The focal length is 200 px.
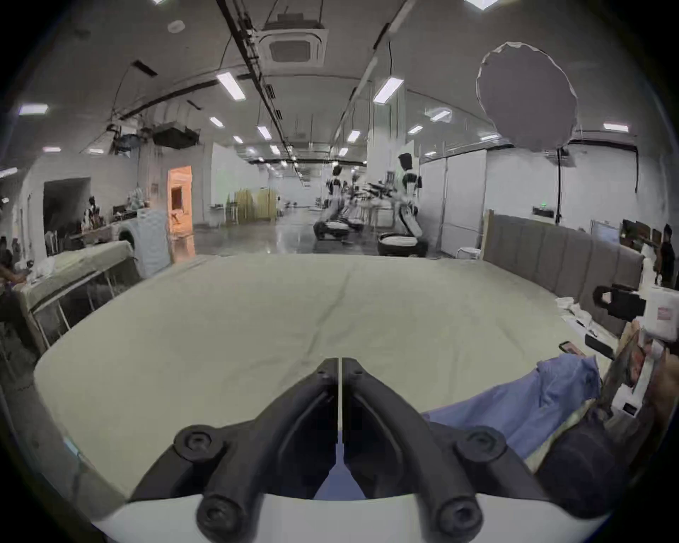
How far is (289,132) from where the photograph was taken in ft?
23.21

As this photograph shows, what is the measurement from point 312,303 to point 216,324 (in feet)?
0.89

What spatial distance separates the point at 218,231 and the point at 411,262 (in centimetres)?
594.1

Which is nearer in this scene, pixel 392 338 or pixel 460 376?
pixel 460 376

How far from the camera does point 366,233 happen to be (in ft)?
16.02

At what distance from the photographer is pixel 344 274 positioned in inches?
32.46

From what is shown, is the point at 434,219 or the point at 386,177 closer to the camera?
the point at 434,219

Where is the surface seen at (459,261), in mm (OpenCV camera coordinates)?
(783, -71, 1166)

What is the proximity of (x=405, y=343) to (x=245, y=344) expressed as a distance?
13.56 inches

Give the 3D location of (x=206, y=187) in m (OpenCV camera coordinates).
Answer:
(-4.454, -2.845, 5.365)

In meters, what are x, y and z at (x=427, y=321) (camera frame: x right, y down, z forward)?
(0.235, 0.132, 0.496)

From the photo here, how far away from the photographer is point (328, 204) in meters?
3.85

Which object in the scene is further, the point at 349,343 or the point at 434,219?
the point at 434,219

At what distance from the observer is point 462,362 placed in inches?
13.43

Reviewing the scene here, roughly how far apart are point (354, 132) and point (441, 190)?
4634mm

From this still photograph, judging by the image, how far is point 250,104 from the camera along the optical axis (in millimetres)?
5351

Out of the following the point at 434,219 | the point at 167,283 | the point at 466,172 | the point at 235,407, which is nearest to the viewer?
the point at 235,407

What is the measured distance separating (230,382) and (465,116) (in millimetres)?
9557

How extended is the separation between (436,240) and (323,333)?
3620mm

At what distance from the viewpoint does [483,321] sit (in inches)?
19.23

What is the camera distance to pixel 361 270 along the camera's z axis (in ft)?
2.92

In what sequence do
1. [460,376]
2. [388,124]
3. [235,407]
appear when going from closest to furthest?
[235,407] → [460,376] → [388,124]

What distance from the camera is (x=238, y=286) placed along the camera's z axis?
65.3cm
